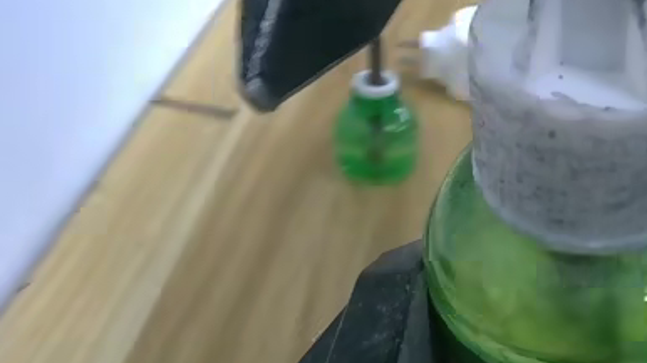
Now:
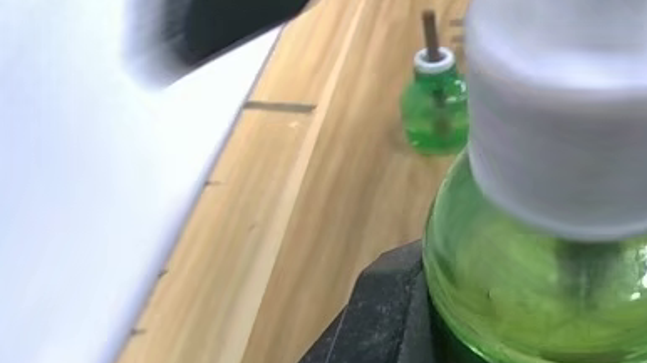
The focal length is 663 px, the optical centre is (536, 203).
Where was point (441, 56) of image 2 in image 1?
[384, 80]
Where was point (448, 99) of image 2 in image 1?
[386, 127]
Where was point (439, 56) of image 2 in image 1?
[382, 80]
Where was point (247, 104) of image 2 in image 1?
[157, 99]
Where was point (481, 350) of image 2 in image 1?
on the gripper
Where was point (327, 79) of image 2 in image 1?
hidden
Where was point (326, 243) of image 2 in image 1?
[227, 270]
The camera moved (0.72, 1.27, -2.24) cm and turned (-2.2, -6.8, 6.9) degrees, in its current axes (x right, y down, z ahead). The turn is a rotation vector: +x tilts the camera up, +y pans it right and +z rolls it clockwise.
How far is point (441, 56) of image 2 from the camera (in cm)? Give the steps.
Match in image 1: (384, 80)
Lens distortion: small
With the camera's turn undone = (384, 80) rotated by (2.2, 6.8, -6.9) degrees = (449, 71)
Disparity in y = 71 - 56 = 15 px
Pixels from centre = 71 - 203 = -132 px
Depth = (focal length × move down - pixels from centre × move ahead) / disparity = (663 × 1.27 - (-132) × (-2.24)) / 15 = (842.01 - 295.68) / 15 = 546.33 / 15 = 36.4 cm
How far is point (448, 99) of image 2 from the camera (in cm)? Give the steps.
Match in image 1: (386, 127)
Lens distortion: small
With the camera's turn undone = (386, 127) rotated by (2.2, 6.8, -6.9) degrees = (457, 117)
Disparity in y = 117 - 99 = 18 px
Pixels from centre = 117 - 203 = -86 px
Depth = (focal length × move down - pixels from centre × move ahead) / disparity = (663 × 1.27 - (-86) × (-2.24)) / 18 = (842.01 - 192.64) / 18 = 649.37 / 18 = 36.1 cm
